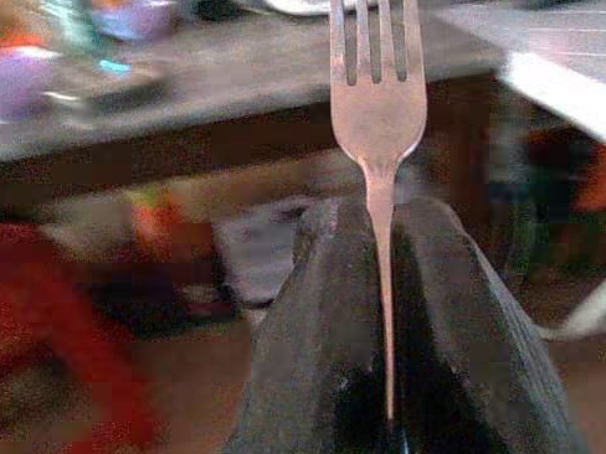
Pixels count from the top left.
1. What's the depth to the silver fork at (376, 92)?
11.4 centimeters
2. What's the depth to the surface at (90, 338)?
96.1 centimeters
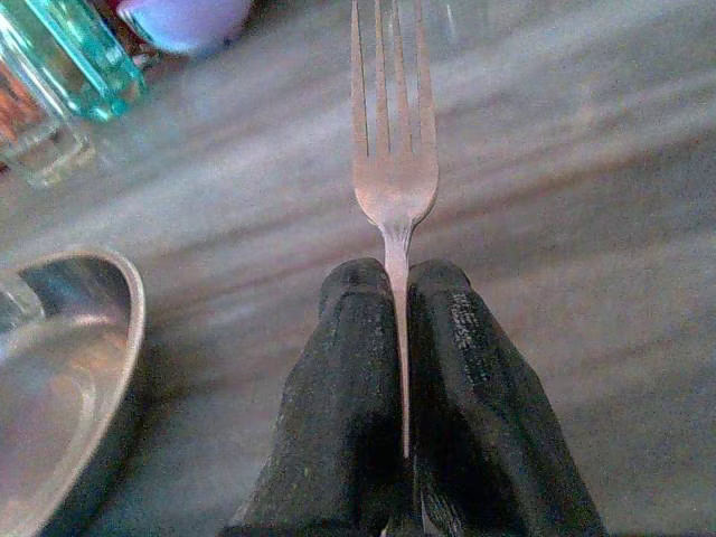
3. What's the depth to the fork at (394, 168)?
12.2 centimeters
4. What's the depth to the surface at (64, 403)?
16.3 centimeters
